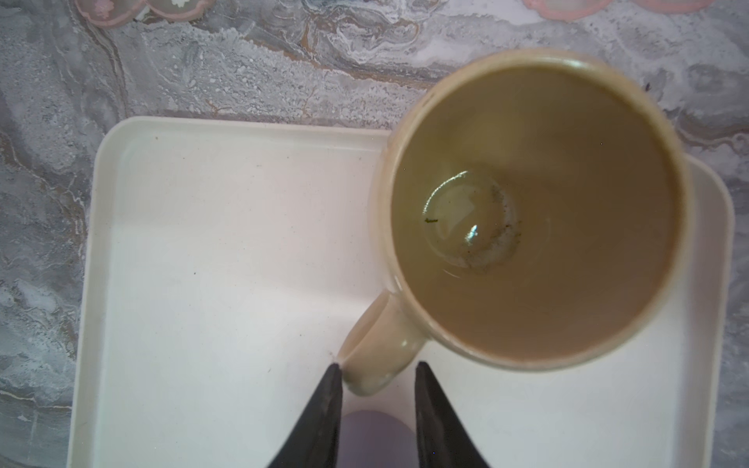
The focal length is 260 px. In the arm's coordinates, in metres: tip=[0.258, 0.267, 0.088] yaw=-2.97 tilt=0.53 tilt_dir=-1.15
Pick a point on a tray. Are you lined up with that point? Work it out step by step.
Tray: at (232, 278)
Where the gripper would land: (373, 378)
Gap right in the picture ≈ -0.108 m
Gap up in the picture ≈ 0.023 m
Picture right, in the arm's axes = (cos(yaw), sin(yaw)) = (cos(-2.97), sin(-2.97)) = (-0.985, -0.171)
Picture up, in the arm's axes = (-sin(yaw), cos(yaw)) = (0.171, -0.985)
Move = gap right * picture right + gap up * picture up = -0.108 * (-0.985, -0.171) + 0.023 * (0.171, -0.985) = (0.110, -0.004) m
New position = tip + move = (0.258, 0.267) + (0.110, -0.004) = (0.368, 0.263) m
Distance to move = sqrt(0.110^2 + (-0.004)^2) = 0.110 m
Lined up (within 0.02 m)? 0.110 >= 0.02, so no
